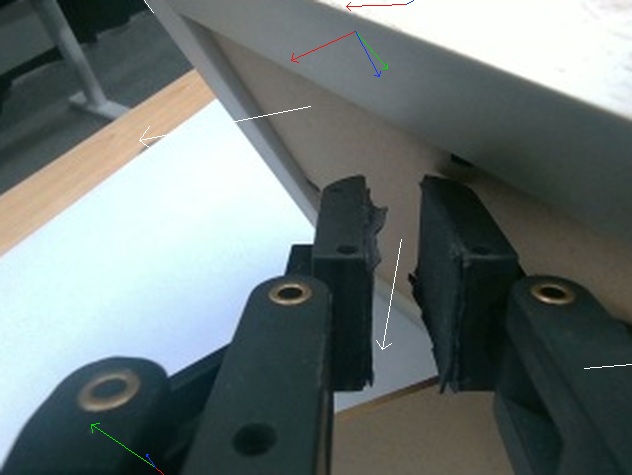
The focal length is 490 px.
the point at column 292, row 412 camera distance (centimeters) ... 5.7
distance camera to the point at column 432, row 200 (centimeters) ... 10.3
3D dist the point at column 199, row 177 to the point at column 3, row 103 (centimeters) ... 180.5
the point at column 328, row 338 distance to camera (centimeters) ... 7.0
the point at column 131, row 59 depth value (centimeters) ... 187.5
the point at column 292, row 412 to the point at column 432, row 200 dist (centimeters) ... 6.0
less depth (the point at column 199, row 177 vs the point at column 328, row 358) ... point at column 328, row 358
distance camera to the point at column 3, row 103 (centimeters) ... 181.4
